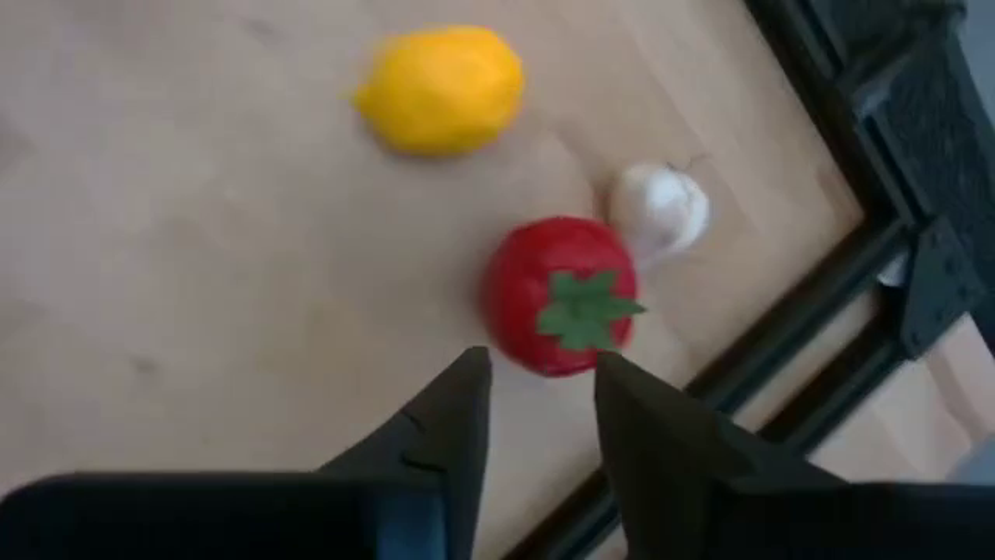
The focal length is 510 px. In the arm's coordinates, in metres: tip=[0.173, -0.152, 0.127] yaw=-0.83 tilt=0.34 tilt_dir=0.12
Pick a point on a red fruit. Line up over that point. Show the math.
Red fruit: at (557, 294)
Going straight down, the gripper lands at: (466, 298)
Offset right in the image ≈ 0.026 m
Offset up in the image ≈ 0.008 m
Image right, in the arm's axes = (cos(yaw), sin(yaw)) = (cos(-0.83), sin(-0.83)) = (0.675, -0.738)
Image up, in the arm's axes = (-sin(yaw), cos(yaw)) = (0.738, 0.675)
Move = offset right · image right + offset up · image up = 0.026 · (0.675, -0.738) + 0.008 · (0.738, 0.675) = (0.023, -0.014) m
Goal = tip + move = (0.173, -0.152) + (0.023, -0.014) = (0.196, -0.166) m
Distance to move = √(0.023² + (-0.014)²) = 0.027 m
Already lined up (within 0.02 m)? 0.027 ≥ 0.02, so no
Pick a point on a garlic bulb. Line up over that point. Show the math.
Garlic bulb: at (658, 201)
Going straight down, the gripper lands at: (466, 298)
Offset right in the image ≈ 0.078 m
Offset up in the image ≈ 0.044 m
Image right, in the arm's axes = (cos(yaw), sin(yaw)) = (cos(-0.83), sin(-0.83)) = (0.675, -0.738)
Image up, in the arm's axes = (-sin(yaw), cos(yaw)) = (0.738, 0.675)
Move = offset right · image right + offset up · image up = 0.078 · (0.675, -0.738) + 0.044 · (0.738, 0.675) = (0.085, -0.028) m
Goal = tip + move = (0.173, -0.152) + (0.085, -0.028) = (0.258, -0.180) m
Distance to move = √(0.085² + (-0.028)²) = 0.089 m
Already lined up (within 0.02 m)? 0.089 ≥ 0.02, so no
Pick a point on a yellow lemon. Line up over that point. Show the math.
Yellow lemon: at (440, 94)
Going straight down, the gripper lands at: (466, 298)
Offset right in the image ≈ -0.016 m
Offset up in the image ≈ 0.080 m
Image right, in the arm's axes = (cos(yaw), sin(yaw)) = (cos(-0.83), sin(-0.83)) = (0.675, -0.738)
Image up, in the arm's axes = (-sin(yaw), cos(yaw)) = (0.738, 0.675)
Move = offset right · image right + offset up · image up = -0.016 · (0.675, -0.738) + 0.080 · (0.738, 0.675) = (0.048, 0.066) m
Goal = tip + move = (0.173, -0.152) + (0.048, 0.066) = (0.221, -0.086) m
Distance to move = √(0.048² + 0.066²) = 0.082 m
Already lined up (within 0.02 m)? 0.082 ≥ 0.02, so no
